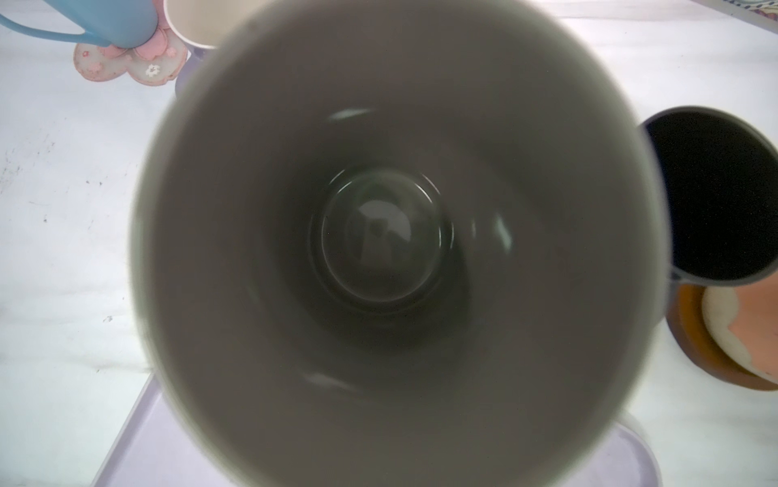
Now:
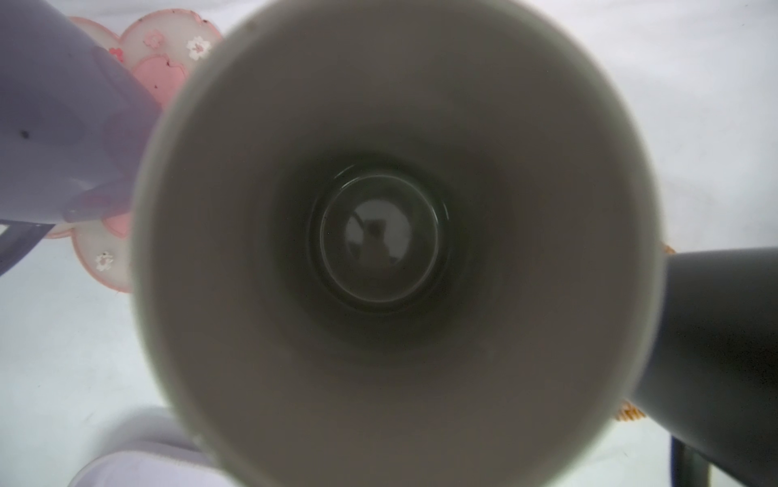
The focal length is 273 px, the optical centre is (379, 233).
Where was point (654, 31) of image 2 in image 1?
[611, 64]
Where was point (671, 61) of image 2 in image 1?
[622, 82]
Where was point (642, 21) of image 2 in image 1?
[603, 57]
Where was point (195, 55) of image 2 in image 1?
hidden
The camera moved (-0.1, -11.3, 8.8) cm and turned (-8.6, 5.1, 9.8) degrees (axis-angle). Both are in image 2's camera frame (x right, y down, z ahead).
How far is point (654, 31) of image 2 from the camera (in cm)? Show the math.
Match in image 1: (611, 64)
Lens distortion: small, but non-square pixels can throw off triangulation
Depth by eye ~ 17.6 cm
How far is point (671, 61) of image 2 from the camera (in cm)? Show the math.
Match in image 1: (622, 82)
Lens distortion: small, but non-square pixels can throw off triangulation
Depth by eye ~ 17.5 cm
